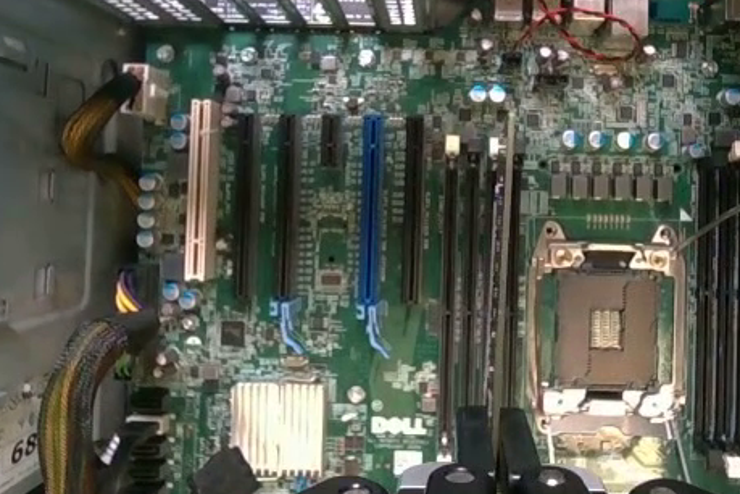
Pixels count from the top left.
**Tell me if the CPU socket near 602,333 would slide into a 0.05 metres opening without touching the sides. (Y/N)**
N.

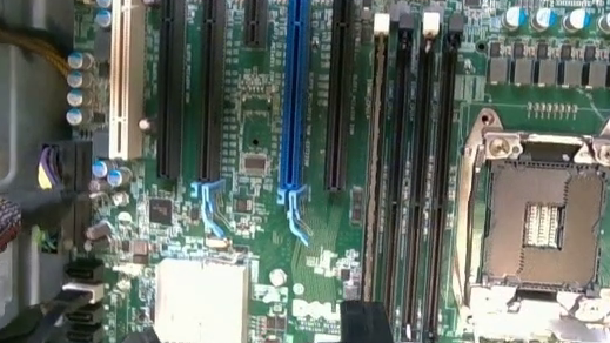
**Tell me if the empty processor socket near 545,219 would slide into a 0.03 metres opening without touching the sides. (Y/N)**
N.

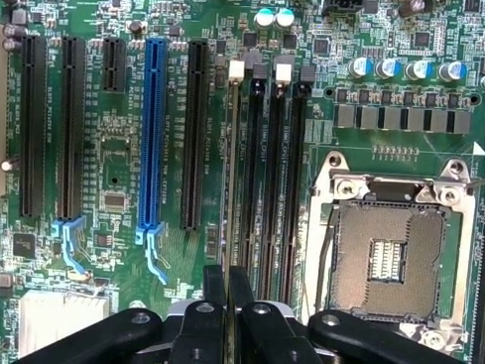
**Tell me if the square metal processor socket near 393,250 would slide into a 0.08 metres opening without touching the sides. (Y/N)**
Y.

